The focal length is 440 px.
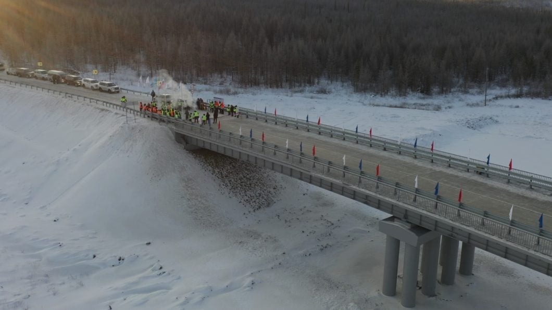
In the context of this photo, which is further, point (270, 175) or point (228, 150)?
point (270, 175)

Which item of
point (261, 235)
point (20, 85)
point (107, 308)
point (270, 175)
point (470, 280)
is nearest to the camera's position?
point (107, 308)

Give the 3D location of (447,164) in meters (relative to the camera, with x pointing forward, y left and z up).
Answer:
(27.25, -10.59, -0.60)

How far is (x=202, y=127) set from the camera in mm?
32938

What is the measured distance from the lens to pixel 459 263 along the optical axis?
2728 cm

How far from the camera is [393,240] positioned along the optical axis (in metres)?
22.5

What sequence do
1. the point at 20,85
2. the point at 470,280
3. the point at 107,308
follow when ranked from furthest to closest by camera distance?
the point at 20,85, the point at 470,280, the point at 107,308

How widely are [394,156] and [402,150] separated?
0.81 meters

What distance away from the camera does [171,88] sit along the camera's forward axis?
1966 inches

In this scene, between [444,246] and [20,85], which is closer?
[444,246]

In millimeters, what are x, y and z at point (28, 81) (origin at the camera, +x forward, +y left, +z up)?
(61188, 34358, 10173)

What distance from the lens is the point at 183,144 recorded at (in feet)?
120

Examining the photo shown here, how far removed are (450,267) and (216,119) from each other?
22.1 meters

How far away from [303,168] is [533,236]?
12339 millimetres

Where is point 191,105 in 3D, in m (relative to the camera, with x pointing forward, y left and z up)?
(42.28, 8.08, 4.73)

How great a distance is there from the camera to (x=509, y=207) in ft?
68.6

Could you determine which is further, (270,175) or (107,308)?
(270,175)

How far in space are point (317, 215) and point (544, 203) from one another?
638 inches

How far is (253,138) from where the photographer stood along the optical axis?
1209 inches

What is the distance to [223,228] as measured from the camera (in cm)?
3158

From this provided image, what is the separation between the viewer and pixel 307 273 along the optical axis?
26141 millimetres

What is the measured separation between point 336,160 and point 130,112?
2300cm

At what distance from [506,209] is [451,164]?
6462 millimetres
